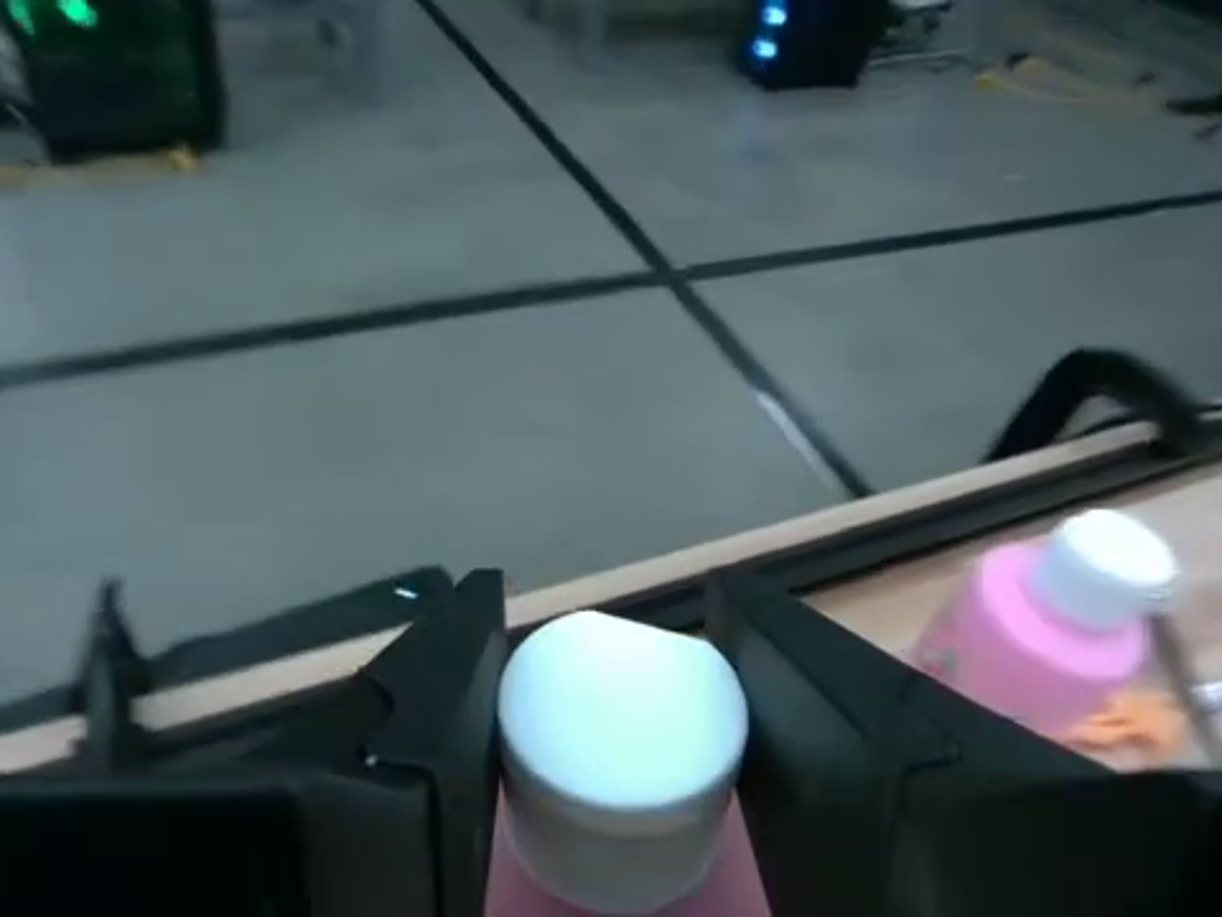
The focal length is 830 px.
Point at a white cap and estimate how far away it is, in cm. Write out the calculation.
Location: (1103, 574)
Edge pixels: (1080, 623), (1132, 518)
Span in pixels = sqrt((1132 - 1080)**2 + (623 - 518)**2) = 117 px
Real span ~ 3.3 cm
Distance = focal length * real span / span in pixels = 830 * 3.3 / 117 = 23.4 cm
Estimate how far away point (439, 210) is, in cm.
237.8
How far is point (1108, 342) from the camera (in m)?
2.24
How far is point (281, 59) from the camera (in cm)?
302.8
